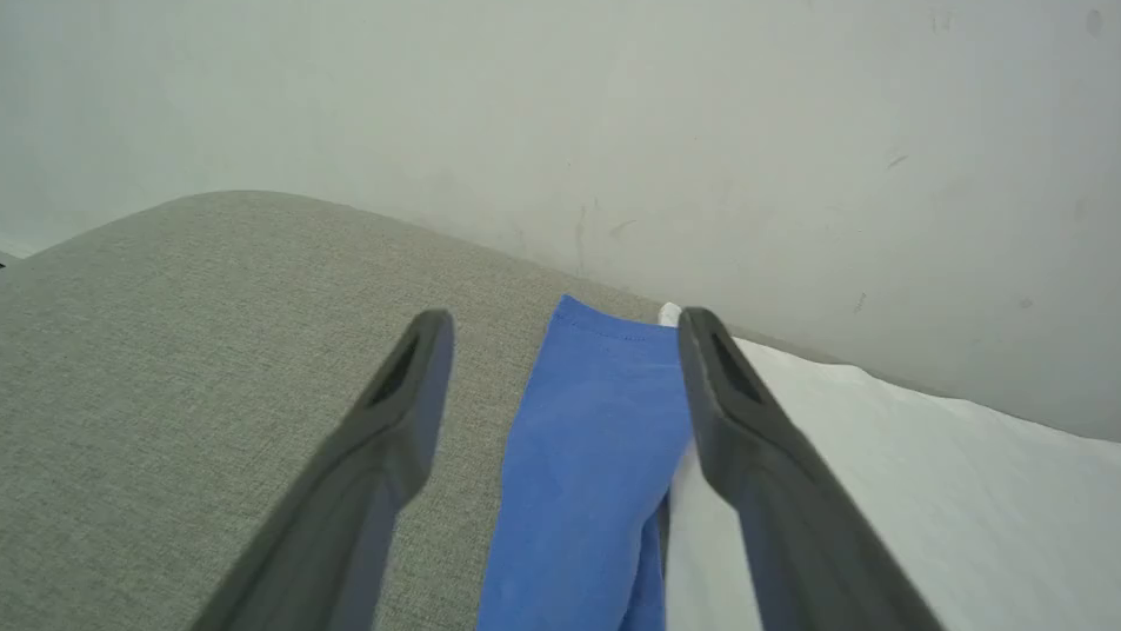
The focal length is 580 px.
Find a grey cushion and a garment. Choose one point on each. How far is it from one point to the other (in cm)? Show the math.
Grey cushion: at (89, 409), depth ≈ 21.7 cm
Garment: at (571, 597), depth ≈ 19.0 cm
Gap in the image plane ≈ 19.4 cm
Depth gap = 21.7 - 19.0 = 2.7 cm
Distance = √(gap in the image plane² + depth gap²) = √(19.4² + 2.7²) = 19.6 cm
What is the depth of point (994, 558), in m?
0.238
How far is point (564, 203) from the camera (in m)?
0.508
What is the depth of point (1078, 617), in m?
0.217
